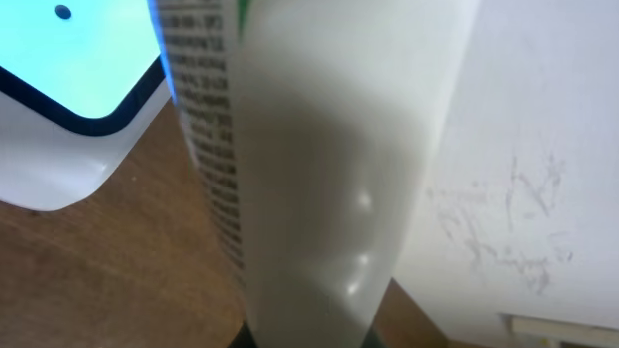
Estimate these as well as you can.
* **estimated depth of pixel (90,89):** 12.0 cm
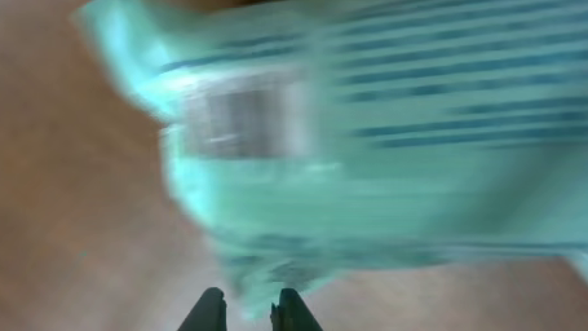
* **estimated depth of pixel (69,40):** 10.2 cm
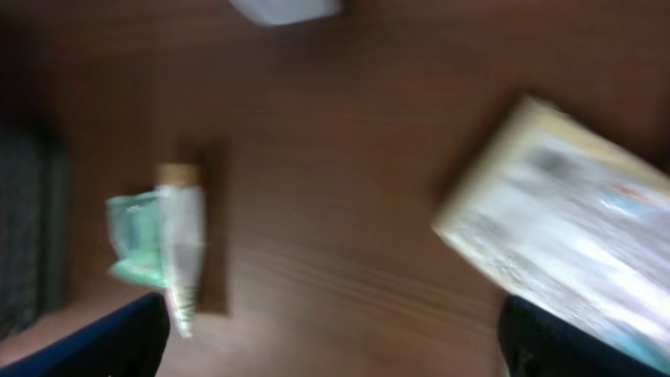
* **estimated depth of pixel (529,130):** 25.0 cm
